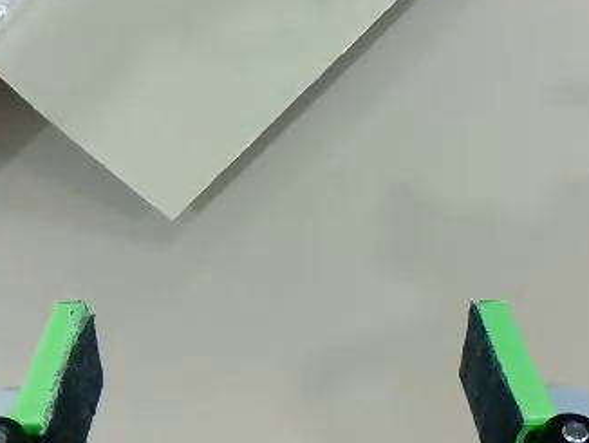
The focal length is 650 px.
Relative to the camera, is the spot at pixel 233,346 nearer than the spot at pixel 488,393? Answer yes or no.
=> No
So how far is the spot at pixel 233,346 from the spot at pixel 392,221? No need to be exact.
=> 0.11 metres
How far back from the lens is the spot at pixel 349,22? No need to be exact.
=> 0.32 metres
